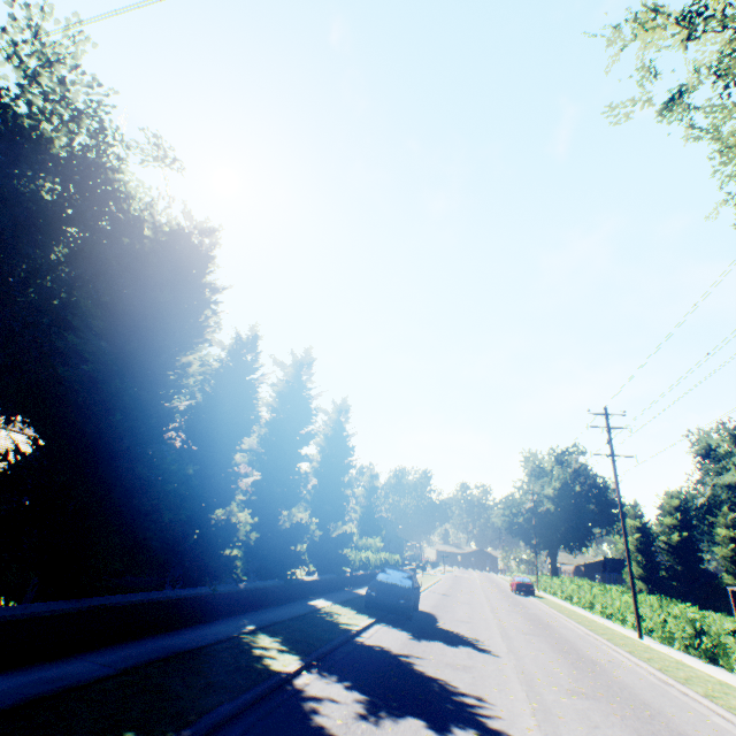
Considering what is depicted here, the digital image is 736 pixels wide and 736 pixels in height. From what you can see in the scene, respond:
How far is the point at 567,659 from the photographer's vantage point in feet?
38.4

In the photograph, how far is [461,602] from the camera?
2309cm

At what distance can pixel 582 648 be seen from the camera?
1400cm

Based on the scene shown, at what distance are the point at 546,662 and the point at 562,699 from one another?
355cm

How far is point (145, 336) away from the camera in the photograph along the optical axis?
8820 mm

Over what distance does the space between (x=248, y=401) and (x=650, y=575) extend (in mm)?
55582

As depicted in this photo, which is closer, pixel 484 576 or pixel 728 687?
pixel 728 687

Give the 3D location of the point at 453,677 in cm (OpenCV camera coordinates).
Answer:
(192, 696, 827)

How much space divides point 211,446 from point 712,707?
48.1 feet

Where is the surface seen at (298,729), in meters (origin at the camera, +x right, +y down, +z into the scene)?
(-0.97, 5.04, 5.13)

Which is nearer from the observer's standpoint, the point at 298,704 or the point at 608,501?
the point at 298,704

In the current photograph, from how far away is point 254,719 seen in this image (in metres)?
5.25

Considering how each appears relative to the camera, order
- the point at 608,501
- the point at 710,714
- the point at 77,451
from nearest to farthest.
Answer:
the point at 77,451, the point at 710,714, the point at 608,501

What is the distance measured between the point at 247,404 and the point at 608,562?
66.7 m

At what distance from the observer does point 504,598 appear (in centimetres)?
2989

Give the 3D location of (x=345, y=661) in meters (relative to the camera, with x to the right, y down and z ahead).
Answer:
(-0.51, 6.66, 8.34)

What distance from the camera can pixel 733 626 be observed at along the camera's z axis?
1284 centimetres

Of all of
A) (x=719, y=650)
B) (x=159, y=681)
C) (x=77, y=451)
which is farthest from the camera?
(x=719, y=650)

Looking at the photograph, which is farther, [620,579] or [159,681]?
[620,579]

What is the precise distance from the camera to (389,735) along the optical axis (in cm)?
532

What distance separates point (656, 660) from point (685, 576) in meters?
43.3

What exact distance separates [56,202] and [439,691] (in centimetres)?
1449

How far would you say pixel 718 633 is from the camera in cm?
1339
